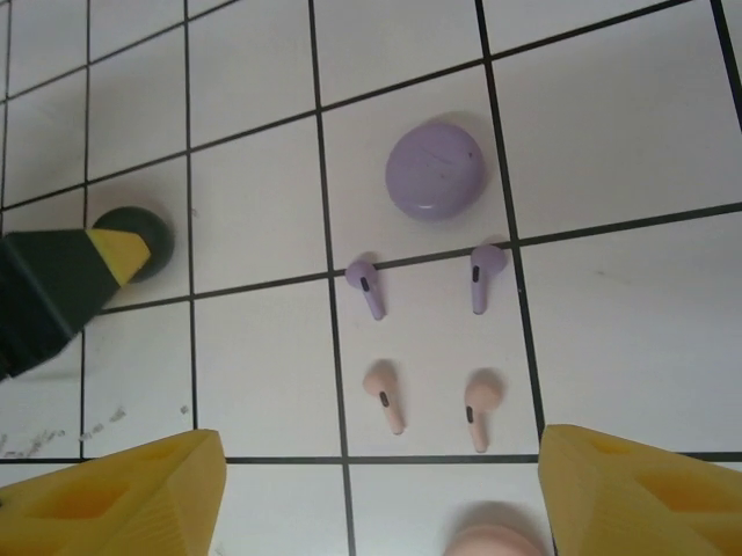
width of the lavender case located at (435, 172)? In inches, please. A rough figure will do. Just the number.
2

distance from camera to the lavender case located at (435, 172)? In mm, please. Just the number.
220

